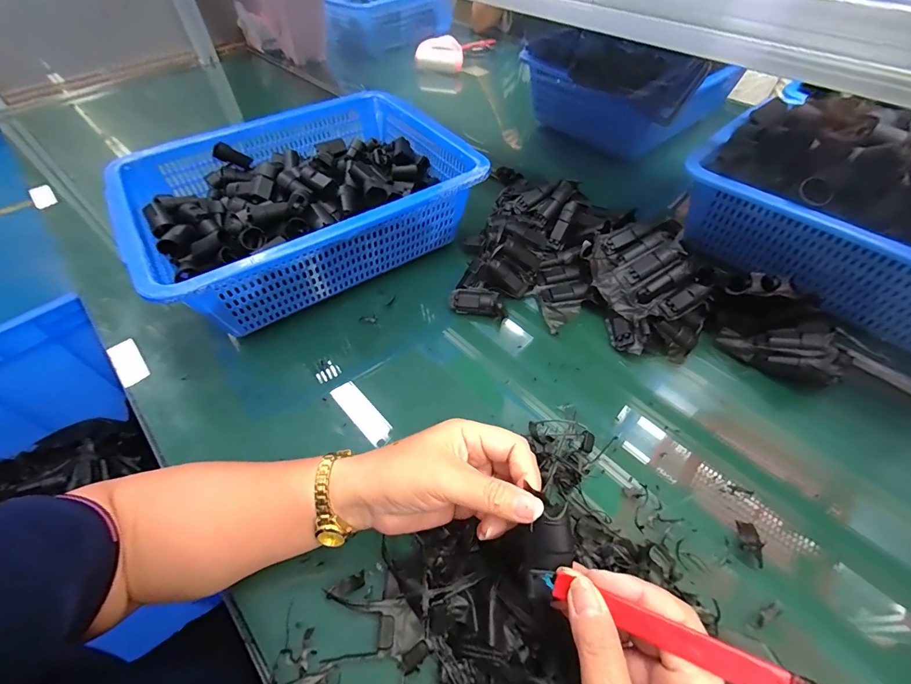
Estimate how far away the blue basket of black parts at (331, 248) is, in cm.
51.2
